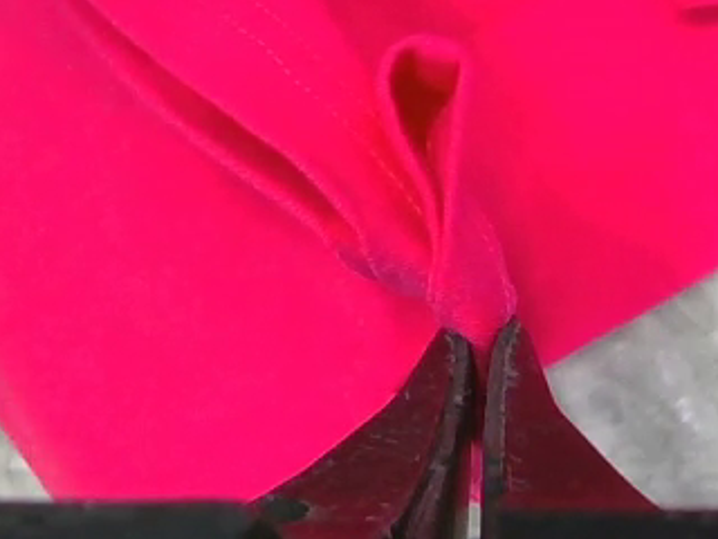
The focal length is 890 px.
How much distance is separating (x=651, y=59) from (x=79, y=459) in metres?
0.179

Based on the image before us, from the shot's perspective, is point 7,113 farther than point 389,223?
Yes

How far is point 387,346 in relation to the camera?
8.69 inches

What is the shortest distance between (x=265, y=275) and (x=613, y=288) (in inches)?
3.41

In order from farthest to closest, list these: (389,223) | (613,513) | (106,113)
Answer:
(106,113) > (389,223) > (613,513)

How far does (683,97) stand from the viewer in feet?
0.685

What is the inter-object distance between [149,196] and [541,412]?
0.479 ft

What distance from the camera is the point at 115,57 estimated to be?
20.0 centimetres

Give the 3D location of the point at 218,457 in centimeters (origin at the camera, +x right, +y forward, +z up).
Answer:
(-3.5, 23.8, -4.8)

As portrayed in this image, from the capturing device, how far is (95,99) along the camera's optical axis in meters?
0.219

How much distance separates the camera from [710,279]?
0.224 metres

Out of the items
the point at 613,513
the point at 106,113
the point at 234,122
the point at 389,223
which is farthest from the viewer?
the point at 106,113

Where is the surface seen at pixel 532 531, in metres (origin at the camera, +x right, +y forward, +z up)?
(0.007, 0.033, -0.010)

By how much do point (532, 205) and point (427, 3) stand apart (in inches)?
2.23

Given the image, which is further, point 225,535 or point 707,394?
point 707,394

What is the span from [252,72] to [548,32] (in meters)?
0.077

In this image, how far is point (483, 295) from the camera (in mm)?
157

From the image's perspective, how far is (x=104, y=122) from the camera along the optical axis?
0.724 ft

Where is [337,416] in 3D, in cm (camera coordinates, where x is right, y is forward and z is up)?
(-0.5, 22.9, -3.7)

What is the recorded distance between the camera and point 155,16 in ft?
0.615

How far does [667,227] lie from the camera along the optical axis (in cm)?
21.4

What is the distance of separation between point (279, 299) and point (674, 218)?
101 mm

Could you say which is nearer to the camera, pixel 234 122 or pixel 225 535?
pixel 225 535
